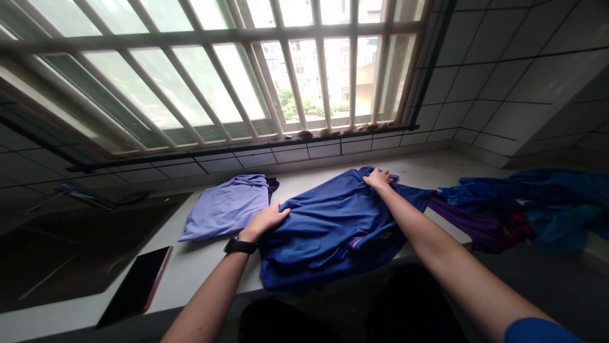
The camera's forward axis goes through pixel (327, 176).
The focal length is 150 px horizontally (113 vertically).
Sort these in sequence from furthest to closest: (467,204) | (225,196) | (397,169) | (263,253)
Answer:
(397,169) → (225,196) → (467,204) → (263,253)

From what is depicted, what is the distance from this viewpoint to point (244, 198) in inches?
20.19

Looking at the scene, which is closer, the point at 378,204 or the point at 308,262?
the point at 308,262

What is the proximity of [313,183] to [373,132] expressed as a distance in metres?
0.401

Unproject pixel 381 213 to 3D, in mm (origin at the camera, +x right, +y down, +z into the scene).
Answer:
(157, 143, 434)

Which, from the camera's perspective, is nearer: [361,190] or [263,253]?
[263,253]

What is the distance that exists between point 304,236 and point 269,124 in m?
0.520

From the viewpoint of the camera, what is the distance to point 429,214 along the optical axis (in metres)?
0.446

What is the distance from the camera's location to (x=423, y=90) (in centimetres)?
55.3

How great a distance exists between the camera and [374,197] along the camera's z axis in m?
0.510

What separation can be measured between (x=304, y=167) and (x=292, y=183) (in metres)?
0.117

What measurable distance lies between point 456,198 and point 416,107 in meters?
0.481

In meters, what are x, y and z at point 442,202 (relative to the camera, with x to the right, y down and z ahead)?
(0.356, 0.108, 0.460)

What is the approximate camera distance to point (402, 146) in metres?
0.754

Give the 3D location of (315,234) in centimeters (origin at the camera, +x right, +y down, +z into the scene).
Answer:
(-3.2, 20.1, 38.9)

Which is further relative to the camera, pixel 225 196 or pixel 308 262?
pixel 225 196

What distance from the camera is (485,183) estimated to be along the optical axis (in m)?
0.456

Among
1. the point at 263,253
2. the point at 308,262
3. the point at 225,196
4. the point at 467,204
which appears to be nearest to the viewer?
the point at 308,262

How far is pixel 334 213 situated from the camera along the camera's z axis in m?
0.450

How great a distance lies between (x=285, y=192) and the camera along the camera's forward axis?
66.9 cm

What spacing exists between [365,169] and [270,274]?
1.769 ft

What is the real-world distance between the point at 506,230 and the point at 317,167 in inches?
26.31

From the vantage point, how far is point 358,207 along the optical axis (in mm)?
470
